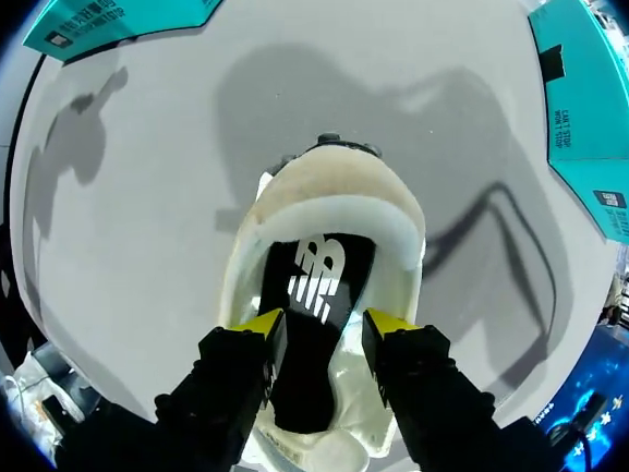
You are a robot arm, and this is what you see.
**Question:** Can you tell how far the black insole at column 314, row 276 is from the camera? Roughly is fine.
**Answer:** 12 cm.

**Question:** For the log: distance between the point at column 219, row 50 and the point at column 472, row 190? Roughly is fine.
**Answer:** 25 cm.

**Question:** Distance of the point at column 202, row 269 from the lens? Roughly is fine.
**Answer:** 17 cm.

**Question:** If I'm looking through this camera, how far away is the point at column 466, row 337? Roughly is fine.
**Answer:** 19 cm.

